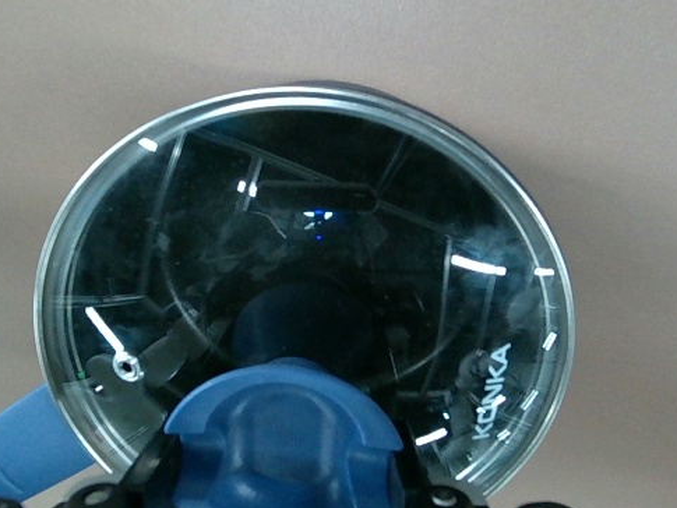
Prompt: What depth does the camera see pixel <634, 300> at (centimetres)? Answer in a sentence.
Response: In camera coordinates, pixel <634, 300> has a depth of 26.2 centimetres.

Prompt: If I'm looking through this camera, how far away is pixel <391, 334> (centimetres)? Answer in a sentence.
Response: From the lens, pixel <391, 334> is about 19.8 centimetres away.

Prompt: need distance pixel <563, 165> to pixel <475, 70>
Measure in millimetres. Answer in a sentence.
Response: The distance from pixel <563, 165> to pixel <475, 70> is 57 millimetres.

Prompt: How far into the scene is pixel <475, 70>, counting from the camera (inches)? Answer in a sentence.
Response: From where the picture was taken, pixel <475, 70> is about 8.7 inches away.

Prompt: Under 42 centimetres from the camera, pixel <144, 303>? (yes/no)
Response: yes

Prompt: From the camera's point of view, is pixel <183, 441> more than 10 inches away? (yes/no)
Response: no

